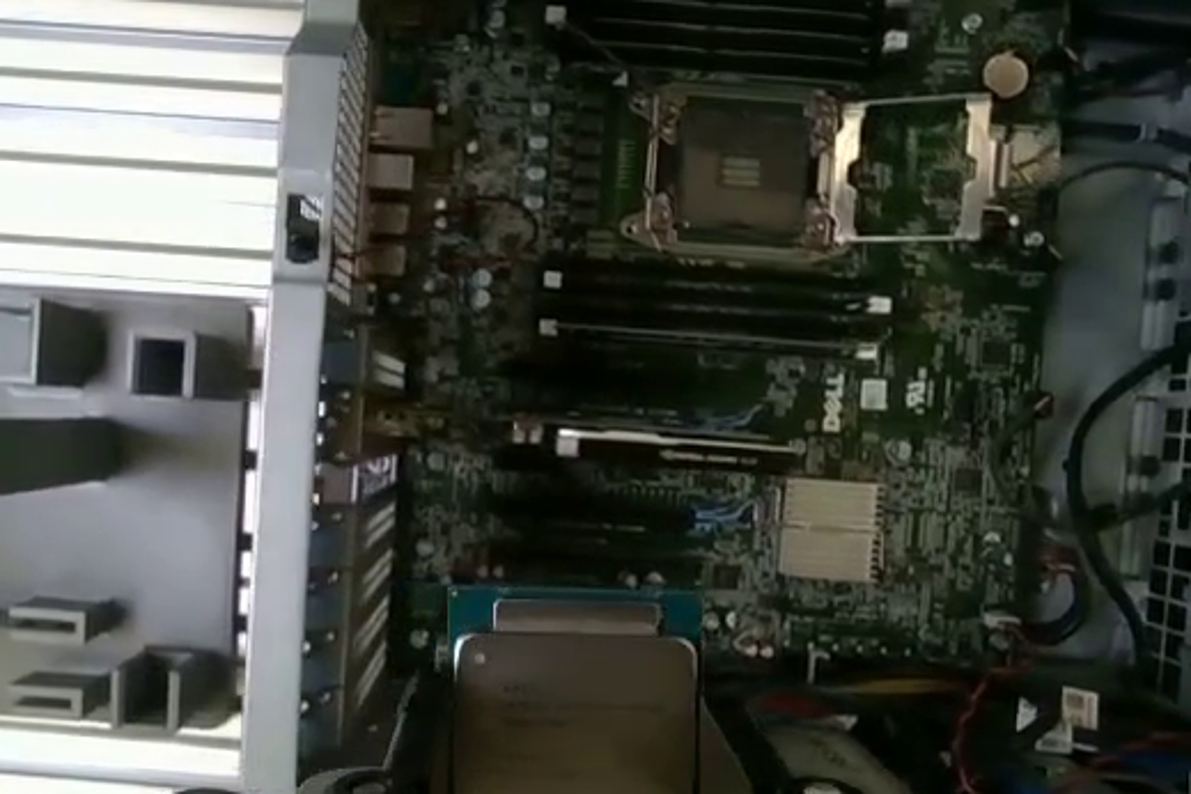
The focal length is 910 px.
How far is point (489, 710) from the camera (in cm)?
15.9
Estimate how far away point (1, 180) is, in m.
0.435
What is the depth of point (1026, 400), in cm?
40.9
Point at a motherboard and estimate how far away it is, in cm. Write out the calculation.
Location: (714, 255)
Opposite edges: (384, 323), (1040, 323)
Apparent span = 1040 − 384 = 656 px
True span ≈ 29.7 cm
Distance from the camera = focal length × true span / apparent span = 910 × 29.7 / 656 = 41.2 cm
